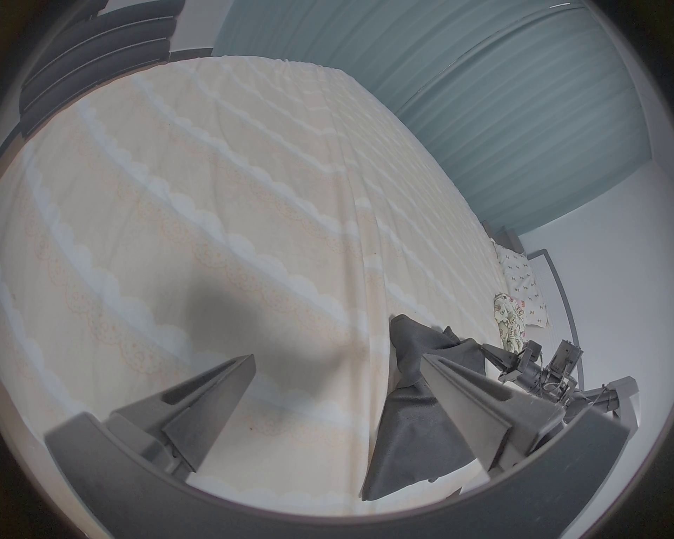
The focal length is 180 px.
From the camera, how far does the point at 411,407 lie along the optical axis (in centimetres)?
13.0

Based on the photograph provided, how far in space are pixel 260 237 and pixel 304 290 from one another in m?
0.054

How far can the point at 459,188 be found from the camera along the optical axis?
1.297 metres

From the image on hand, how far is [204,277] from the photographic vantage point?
10.2 cm

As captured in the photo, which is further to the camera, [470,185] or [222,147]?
[470,185]

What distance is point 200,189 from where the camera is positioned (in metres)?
0.117

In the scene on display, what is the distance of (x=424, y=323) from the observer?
0.743ft

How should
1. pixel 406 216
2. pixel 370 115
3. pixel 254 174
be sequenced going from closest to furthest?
pixel 254 174 → pixel 406 216 → pixel 370 115

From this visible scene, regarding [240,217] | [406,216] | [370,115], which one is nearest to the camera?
[240,217]

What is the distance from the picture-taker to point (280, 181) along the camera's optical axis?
6.67 inches

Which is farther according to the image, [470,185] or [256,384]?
[470,185]

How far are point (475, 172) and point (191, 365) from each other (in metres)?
1.810

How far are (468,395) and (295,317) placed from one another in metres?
0.113

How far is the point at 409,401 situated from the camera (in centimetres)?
13.2

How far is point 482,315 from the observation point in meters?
0.421

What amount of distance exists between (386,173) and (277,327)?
1.131ft

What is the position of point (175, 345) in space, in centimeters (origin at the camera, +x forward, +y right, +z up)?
(7.8, -9.1, -4.3)

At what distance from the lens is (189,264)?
9.9 cm

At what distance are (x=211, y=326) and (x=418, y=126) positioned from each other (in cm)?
157.3

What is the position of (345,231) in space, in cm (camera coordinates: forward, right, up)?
(19.0, 1.0, 4.1)

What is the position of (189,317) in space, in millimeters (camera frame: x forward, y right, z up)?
(89, -87, -28)

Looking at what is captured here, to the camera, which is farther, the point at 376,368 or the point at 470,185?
the point at 470,185

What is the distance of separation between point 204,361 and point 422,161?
2.798ft
